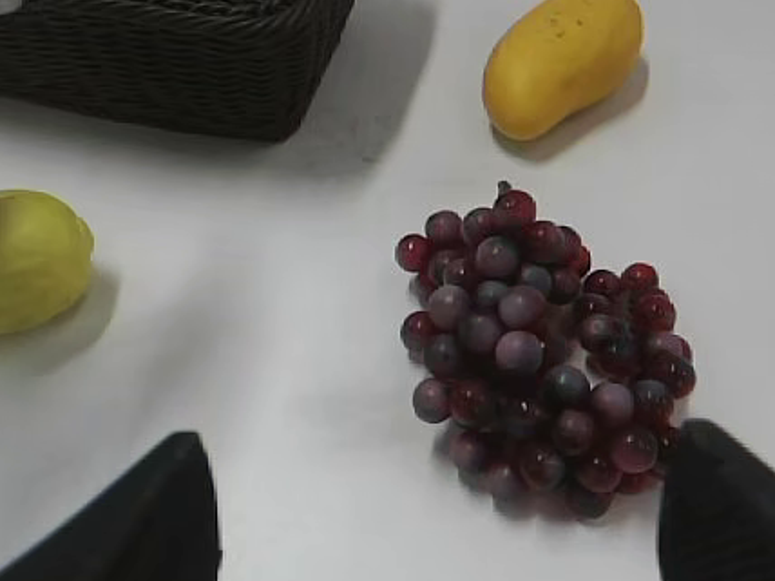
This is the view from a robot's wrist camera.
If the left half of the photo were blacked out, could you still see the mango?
Yes.
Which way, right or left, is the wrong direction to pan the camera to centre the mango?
Left.
